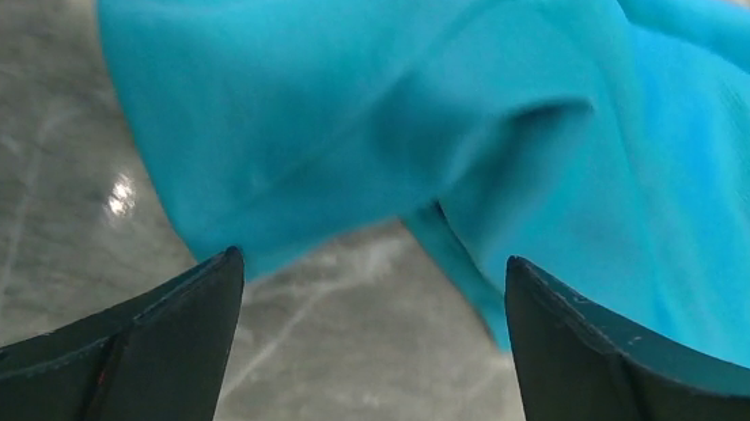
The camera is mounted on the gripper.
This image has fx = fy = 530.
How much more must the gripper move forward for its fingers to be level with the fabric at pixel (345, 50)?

approximately 0.039m

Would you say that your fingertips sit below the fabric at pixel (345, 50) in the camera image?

yes

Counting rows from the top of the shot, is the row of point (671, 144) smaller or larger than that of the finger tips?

smaller

